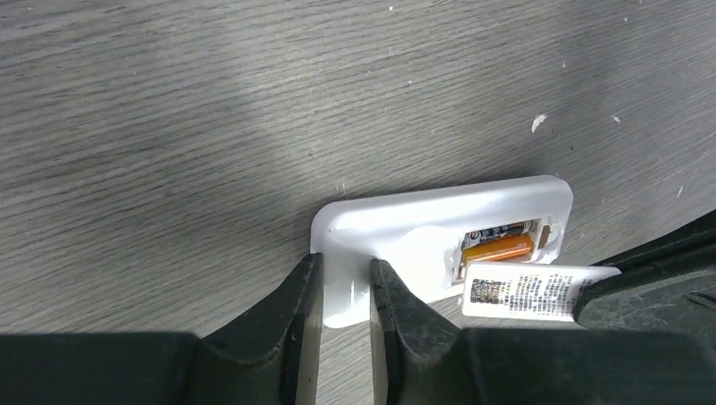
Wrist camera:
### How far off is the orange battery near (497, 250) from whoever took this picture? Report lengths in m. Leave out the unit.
0.179

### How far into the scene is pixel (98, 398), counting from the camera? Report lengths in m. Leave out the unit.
0.030

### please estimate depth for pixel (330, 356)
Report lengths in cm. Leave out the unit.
18.4

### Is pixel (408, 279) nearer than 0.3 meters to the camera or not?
yes

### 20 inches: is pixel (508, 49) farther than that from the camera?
no

